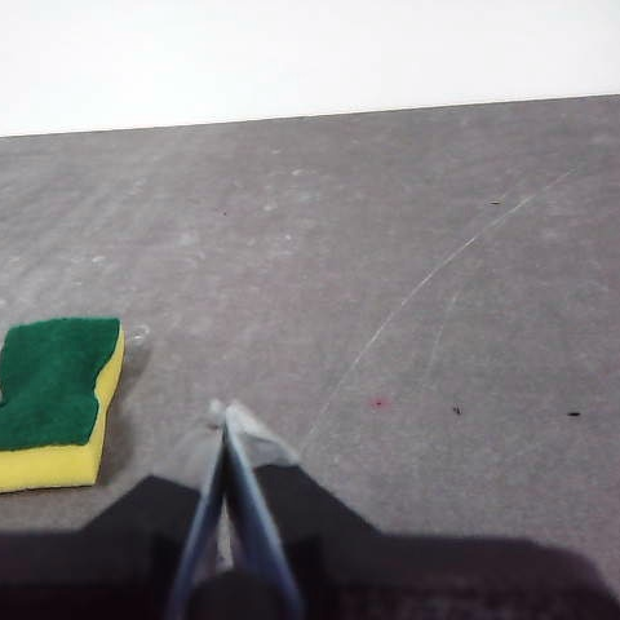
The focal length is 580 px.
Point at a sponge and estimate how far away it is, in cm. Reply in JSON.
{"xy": [36, 439], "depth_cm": 27.0}
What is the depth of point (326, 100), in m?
0.74
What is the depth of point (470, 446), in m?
0.27
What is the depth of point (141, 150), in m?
0.72
